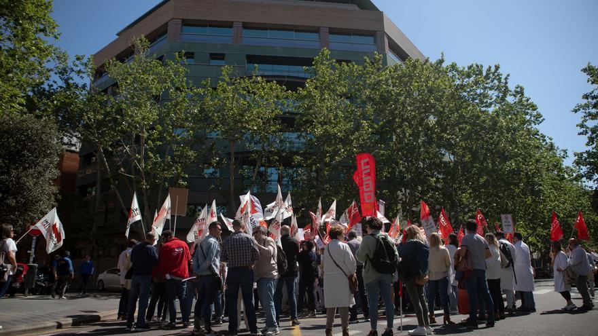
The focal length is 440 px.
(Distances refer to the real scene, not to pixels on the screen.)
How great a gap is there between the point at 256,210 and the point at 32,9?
12.0 meters

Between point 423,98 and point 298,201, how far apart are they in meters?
9.74

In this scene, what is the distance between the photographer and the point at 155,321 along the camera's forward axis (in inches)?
395

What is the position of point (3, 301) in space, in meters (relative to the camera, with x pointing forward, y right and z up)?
(14.71, -9.86, -4.44)

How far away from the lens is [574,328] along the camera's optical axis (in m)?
7.44

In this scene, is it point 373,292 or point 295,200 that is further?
point 295,200

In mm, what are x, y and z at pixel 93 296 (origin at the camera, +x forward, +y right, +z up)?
(19562, -9111, -5693)

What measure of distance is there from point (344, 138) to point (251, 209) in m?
15.4

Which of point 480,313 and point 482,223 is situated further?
point 482,223

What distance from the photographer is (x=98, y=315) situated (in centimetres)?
1037

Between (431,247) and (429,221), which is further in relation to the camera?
(429,221)

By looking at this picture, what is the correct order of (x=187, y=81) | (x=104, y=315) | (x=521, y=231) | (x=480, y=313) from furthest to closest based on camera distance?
(x=521, y=231) > (x=187, y=81) > (x=104, y=315) > (x=480, y=313)

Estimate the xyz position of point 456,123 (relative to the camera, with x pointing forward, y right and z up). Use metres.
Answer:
(26.55, 9.46, 2.66)

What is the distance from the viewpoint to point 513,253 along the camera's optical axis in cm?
1071

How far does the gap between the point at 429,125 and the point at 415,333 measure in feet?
69.0

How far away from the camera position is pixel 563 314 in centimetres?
971

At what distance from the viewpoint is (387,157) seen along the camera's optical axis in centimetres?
2628

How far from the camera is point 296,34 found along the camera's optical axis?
1545 inches

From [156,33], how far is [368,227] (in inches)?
1506

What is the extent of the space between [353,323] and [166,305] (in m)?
3.96

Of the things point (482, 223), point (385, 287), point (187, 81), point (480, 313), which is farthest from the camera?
point (187, 81)

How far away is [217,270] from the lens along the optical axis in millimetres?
7941

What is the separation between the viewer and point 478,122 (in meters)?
25.9
